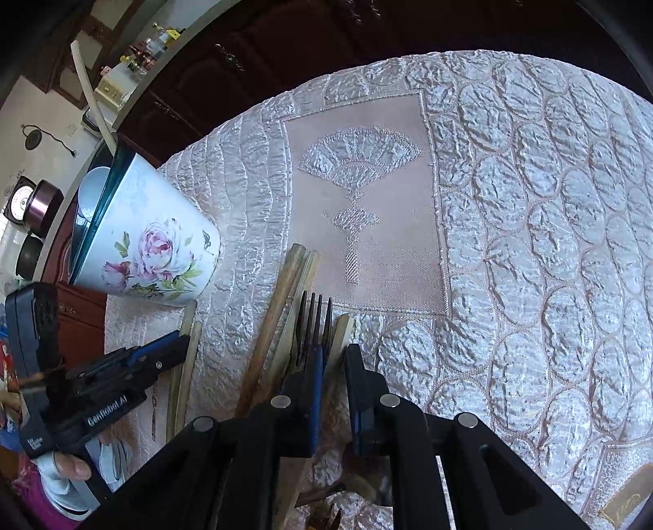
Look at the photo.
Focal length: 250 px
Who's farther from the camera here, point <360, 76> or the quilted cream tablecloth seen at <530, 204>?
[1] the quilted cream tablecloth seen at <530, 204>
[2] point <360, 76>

2

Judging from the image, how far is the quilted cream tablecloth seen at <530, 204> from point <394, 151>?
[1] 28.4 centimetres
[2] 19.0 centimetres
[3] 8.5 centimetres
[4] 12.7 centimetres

3

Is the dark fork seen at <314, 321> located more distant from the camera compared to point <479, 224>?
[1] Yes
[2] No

1

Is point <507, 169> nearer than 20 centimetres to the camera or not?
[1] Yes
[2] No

1

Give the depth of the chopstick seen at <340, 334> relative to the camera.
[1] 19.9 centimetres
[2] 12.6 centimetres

2

